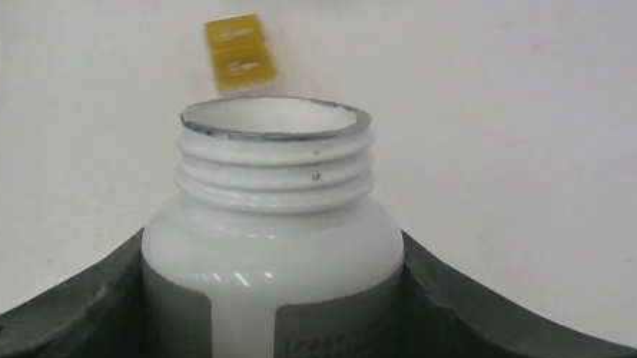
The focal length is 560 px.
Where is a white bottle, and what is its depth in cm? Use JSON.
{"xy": [271, 259], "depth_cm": 8.7}
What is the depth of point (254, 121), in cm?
10.8
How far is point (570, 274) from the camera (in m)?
0.347
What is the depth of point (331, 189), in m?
0.089
